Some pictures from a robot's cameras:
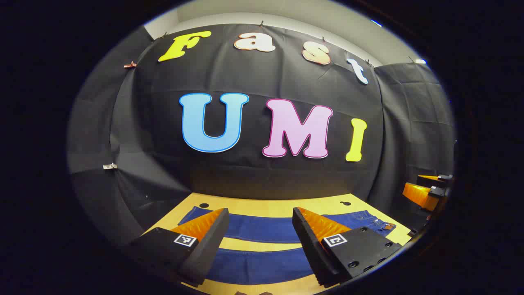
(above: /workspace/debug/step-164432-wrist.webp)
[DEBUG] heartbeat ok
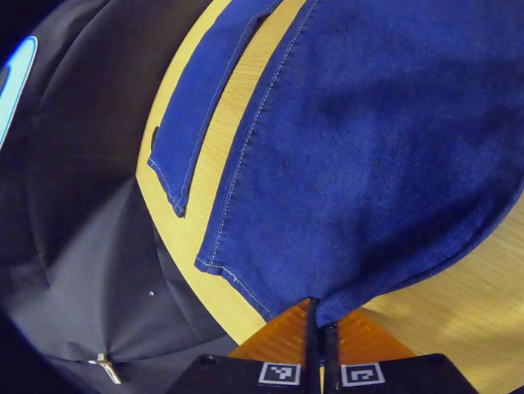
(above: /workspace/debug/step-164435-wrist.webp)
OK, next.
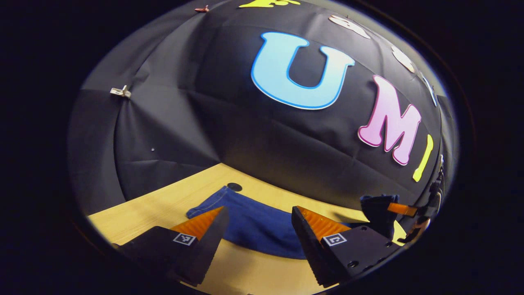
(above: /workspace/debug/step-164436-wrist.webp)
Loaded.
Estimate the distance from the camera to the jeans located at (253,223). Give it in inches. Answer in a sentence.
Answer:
The photo places the jeans located at (253,223) at a depth of 10.7 inches.
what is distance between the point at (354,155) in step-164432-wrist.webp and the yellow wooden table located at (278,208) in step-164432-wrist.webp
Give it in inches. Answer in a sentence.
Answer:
From the point at (354,155) in step-164432-wrist.webp to the yellow wooden table located at (278,208) in step-164432-wrist.webp it is 26.9 inches.
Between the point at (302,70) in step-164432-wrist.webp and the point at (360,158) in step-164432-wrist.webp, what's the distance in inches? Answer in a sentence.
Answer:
The actual distance between the point at (302,70) in step-164432-wrist.webp and the point at (360,158) in step-164432-wrist.webp is close to 32.7 inches.
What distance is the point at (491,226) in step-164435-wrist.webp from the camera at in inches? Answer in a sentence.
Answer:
From the lens, the point at (491,226) in step-164435-wrist.webp is about 2.5 inches away.
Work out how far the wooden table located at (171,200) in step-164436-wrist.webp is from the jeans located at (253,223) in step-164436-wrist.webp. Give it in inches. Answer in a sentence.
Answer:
The estimated distance from the jeans located at (253,223) in step-164436-wrist.webp to the wooden table located at (171,200) in step-164436-wrist.webp is 8.9 inches.
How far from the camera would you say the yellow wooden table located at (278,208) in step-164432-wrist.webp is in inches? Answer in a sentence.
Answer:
The z-distance from the camera to the yellow wooden table located at (278,208) in step-164432-wrist.webp is 26.9 inches.
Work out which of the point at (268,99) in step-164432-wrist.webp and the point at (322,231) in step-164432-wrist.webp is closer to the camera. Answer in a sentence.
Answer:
Between the point at (268,99) in step-164432-wrist.webp and the point at (322,231) in step-164432-wrist.webp, the lens is nearest to the point at (322,231) in step-164432-wrist.webp.
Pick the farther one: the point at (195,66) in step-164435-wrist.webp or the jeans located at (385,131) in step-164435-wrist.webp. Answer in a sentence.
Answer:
Of the point at (195,66) in step-164435-wrist.webp and the jeans located at (385,131) in step-164435-wrist.webp, the one sitting further away is the point at (195,66) in step-164435-wrist.webp.
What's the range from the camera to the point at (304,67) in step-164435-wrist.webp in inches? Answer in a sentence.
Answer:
In camera coordinates, the point at (304,67) in step-164435-wrist.webp has a depth of 6.0 inches.
